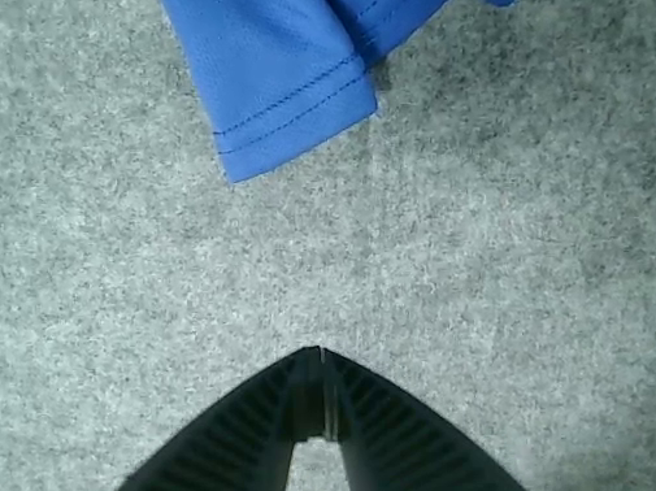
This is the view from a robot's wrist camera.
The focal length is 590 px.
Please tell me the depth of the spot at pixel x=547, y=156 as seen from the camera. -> Roughly 7.9 in.
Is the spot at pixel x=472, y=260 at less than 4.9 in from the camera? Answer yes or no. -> No.
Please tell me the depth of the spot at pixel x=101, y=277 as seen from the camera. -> Roughly 9.0 in.
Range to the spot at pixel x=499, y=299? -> Roughly 8.5 in.
